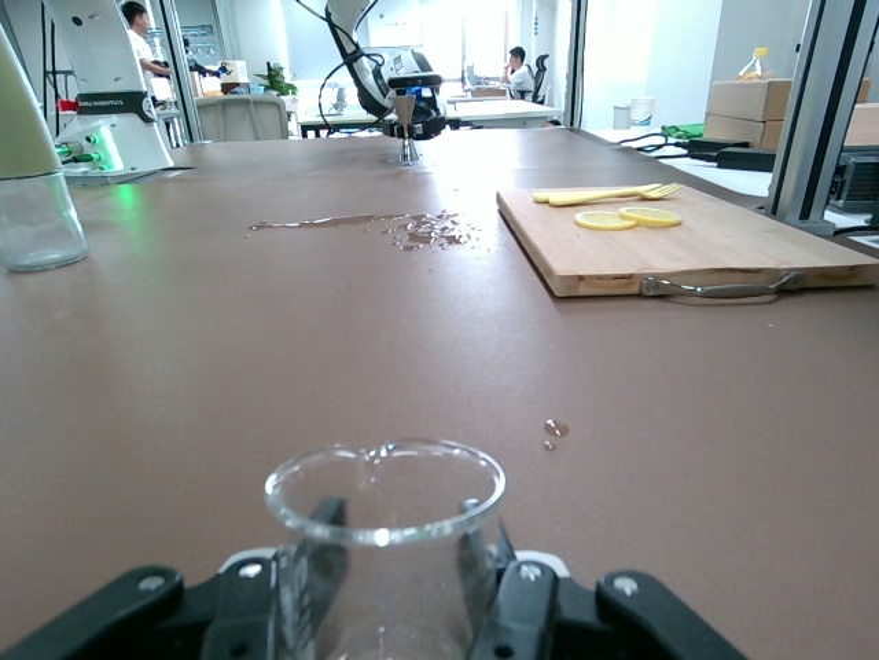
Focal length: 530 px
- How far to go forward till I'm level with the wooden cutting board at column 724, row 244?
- The wooden cutting board: 274 millimetres.
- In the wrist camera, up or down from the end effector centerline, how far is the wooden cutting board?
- Roughly 100 millimetres up.
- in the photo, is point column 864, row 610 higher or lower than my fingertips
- Point column 864, row 610 is lower in the photo.
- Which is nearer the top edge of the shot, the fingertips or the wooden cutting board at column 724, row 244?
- The wooden cutting board at column 724, row 244 is closer to the top edge than the fingertips.
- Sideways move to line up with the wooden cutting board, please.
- For the wooden cutting board: 241 millimetres to the right.
